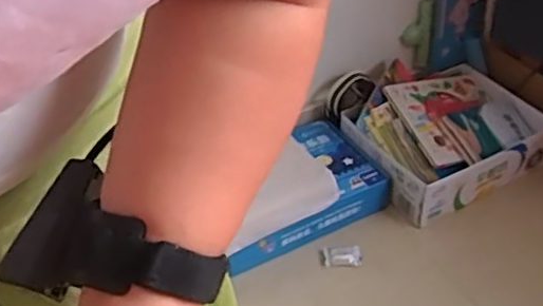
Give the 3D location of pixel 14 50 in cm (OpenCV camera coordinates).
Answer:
(-7.7, -3.1, 21.1)

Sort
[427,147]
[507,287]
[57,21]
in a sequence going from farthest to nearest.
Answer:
1. [427,147]
2. [507,287]
3. [57,21]

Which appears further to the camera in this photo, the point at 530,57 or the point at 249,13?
the point at 530,57

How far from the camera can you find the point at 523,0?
1350 mm

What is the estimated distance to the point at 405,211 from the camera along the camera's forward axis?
125.2 centimetres

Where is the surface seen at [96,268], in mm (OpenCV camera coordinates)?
(-79, 53, 316)

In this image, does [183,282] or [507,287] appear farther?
[507,287]

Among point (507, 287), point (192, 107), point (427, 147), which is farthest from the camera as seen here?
point (427, 147)

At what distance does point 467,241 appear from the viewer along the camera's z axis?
1.253 m

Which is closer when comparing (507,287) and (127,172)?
(127,172)

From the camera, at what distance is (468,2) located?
1.479 metres

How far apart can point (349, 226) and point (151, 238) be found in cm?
97.8

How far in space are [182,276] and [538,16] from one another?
1.222 m

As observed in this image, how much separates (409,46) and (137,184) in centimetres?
122.2

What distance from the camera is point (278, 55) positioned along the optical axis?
0.313m

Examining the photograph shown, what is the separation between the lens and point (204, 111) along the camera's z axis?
302 millimetres

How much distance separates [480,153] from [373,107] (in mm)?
231

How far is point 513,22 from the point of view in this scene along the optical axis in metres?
1.399

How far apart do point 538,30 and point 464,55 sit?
220 mm

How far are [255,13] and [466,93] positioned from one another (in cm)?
121.6

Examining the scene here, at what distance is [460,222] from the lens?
4.244 ft

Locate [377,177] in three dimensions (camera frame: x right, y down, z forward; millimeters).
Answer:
(202, 47, 1268)

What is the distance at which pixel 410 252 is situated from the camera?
1217 mm
